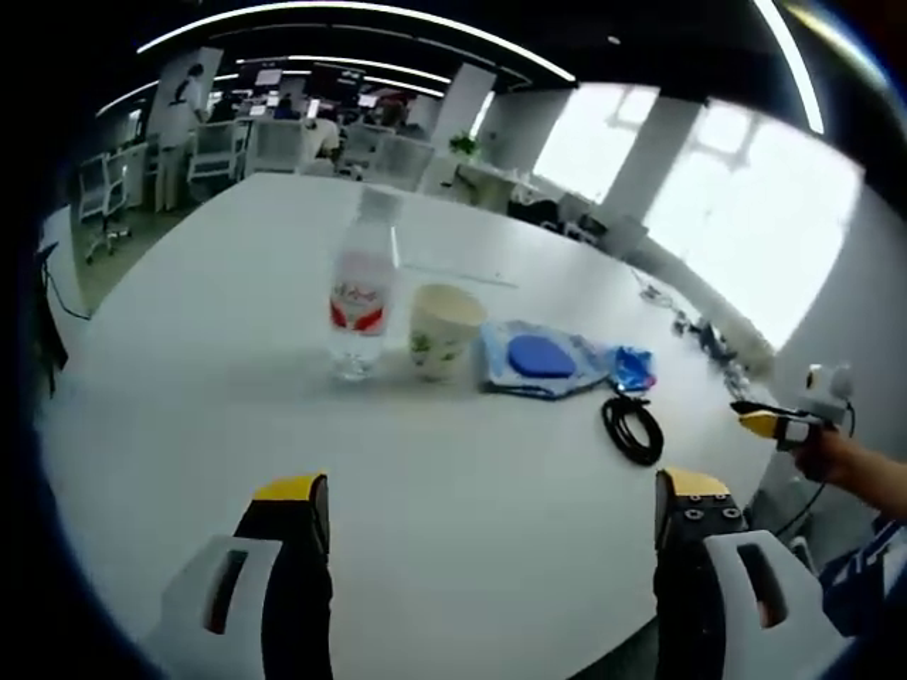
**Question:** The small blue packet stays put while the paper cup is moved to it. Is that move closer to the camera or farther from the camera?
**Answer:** farther

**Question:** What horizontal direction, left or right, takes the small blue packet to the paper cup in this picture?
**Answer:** left

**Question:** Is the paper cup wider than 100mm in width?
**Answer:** no

